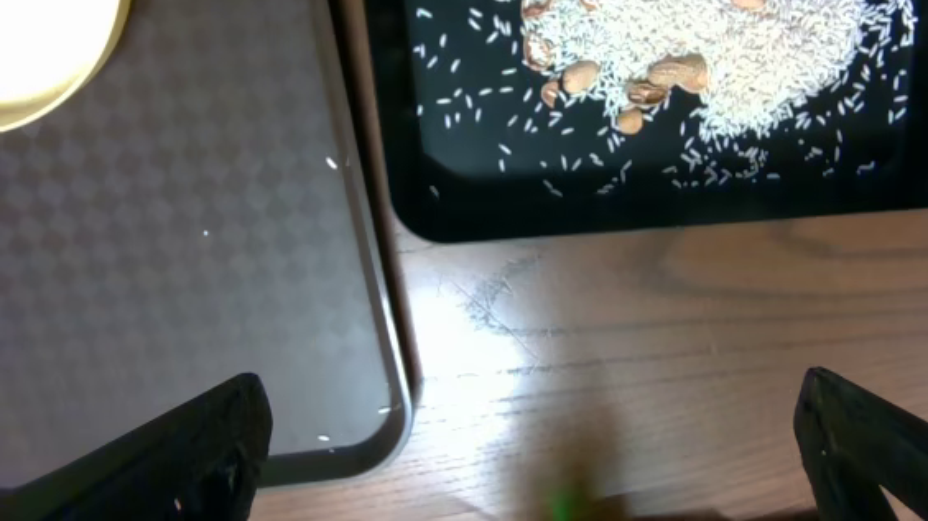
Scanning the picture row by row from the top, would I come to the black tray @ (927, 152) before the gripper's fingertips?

yes

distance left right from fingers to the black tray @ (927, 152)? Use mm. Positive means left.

-205

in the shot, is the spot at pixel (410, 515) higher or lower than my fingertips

lower

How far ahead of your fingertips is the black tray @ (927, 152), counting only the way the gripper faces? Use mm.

189

